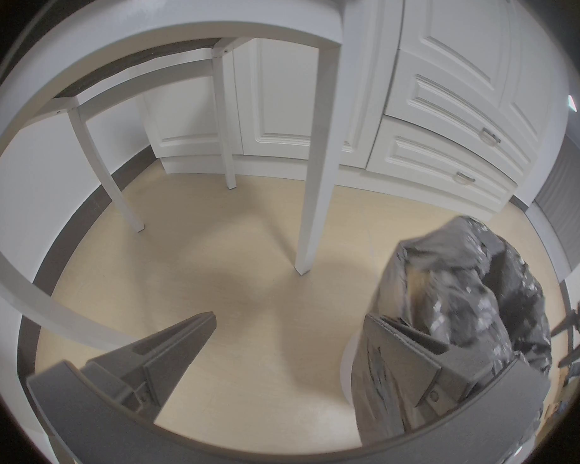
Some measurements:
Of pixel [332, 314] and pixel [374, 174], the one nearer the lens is pixel [332, 314].
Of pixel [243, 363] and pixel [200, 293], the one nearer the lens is pixel [243, 363].
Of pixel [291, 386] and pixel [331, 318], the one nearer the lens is pixel [291, 386].
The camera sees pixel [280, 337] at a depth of 25 cm.
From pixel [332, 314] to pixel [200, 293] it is 26 cm.
